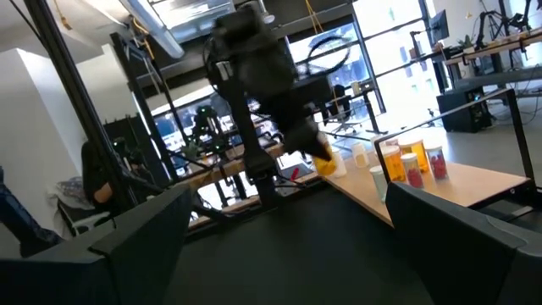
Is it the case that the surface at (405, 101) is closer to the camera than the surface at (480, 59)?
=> no
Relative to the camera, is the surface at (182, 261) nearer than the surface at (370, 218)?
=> no
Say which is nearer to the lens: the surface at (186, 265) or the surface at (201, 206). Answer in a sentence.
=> The surface at (186, 265) is the nearer one.
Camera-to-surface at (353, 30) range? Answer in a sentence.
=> I'd estimate 421.9 centimetres.
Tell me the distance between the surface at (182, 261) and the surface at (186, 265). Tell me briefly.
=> Best guess: 3.6 centimetres.
